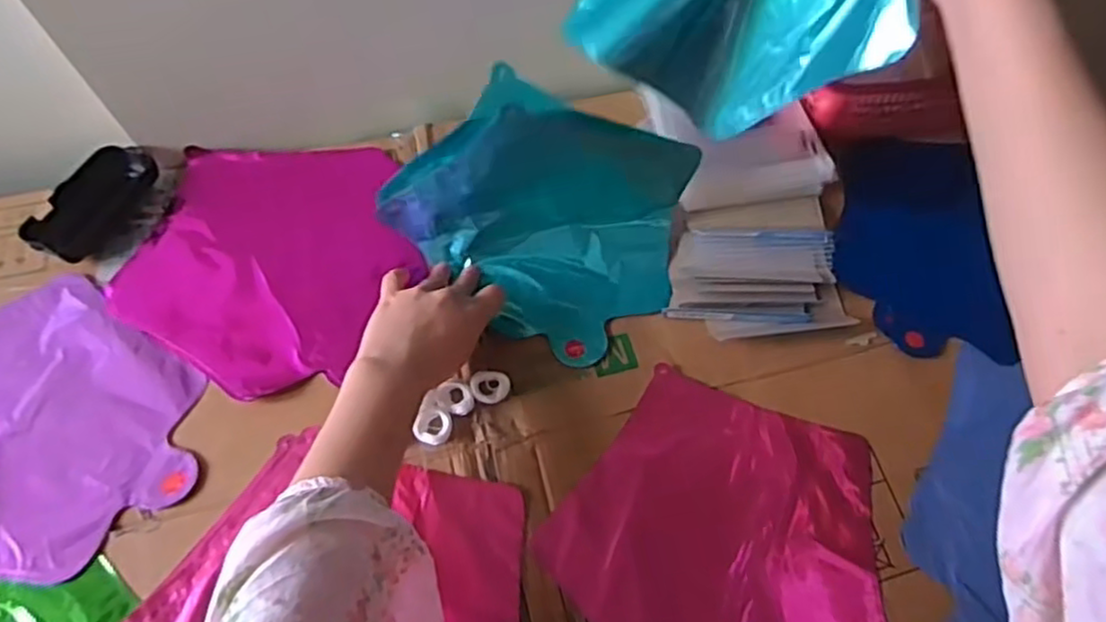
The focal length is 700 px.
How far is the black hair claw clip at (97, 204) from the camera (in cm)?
57.0
